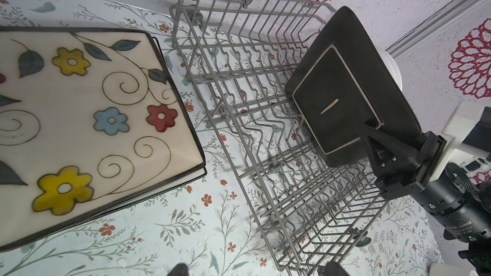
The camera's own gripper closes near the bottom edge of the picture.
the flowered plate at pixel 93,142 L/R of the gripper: left
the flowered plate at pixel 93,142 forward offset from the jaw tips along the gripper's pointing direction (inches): 6
